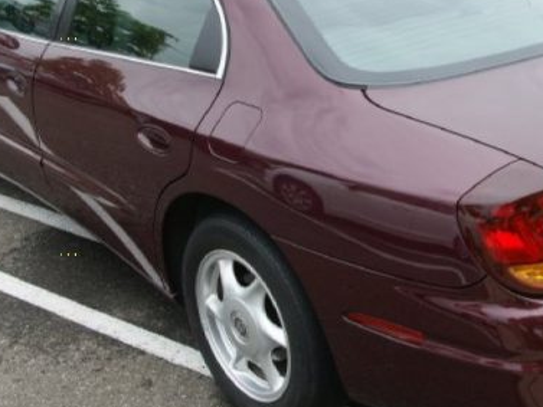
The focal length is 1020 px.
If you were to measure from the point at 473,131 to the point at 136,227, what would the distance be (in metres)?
1.45

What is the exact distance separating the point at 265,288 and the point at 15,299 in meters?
1.62

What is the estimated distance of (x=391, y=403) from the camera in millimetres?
2787

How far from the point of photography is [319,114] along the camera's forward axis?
2.82m

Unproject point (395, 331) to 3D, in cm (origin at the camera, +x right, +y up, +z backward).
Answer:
(32, -33, -263)

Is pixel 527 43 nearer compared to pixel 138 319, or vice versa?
pixel 527 43

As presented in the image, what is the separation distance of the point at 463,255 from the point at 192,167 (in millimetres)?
1026

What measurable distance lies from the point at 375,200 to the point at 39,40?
6.75ft

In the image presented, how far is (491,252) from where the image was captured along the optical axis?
94.9 inches

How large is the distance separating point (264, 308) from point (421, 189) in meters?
0.82

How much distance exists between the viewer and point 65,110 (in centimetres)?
387

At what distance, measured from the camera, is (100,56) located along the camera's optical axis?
373 centimetres

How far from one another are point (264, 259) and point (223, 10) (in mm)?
827

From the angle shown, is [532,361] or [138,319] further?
[138,319]

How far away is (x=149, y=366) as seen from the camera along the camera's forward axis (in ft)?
12.2

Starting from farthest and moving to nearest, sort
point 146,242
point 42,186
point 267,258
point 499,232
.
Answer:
point 42,186, point 146,242, point 267,258, point 499,232

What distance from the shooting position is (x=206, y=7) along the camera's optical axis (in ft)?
10.8

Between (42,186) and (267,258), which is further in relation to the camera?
(42,186)

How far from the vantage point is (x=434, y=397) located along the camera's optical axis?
2.64 m

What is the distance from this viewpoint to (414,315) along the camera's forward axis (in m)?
2.57

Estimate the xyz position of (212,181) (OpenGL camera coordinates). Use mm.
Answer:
(-175, 65, -3059)

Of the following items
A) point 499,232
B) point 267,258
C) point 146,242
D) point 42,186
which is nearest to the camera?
point 499,232

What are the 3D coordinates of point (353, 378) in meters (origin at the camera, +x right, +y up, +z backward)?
(0.23, -0.49, -2.84)
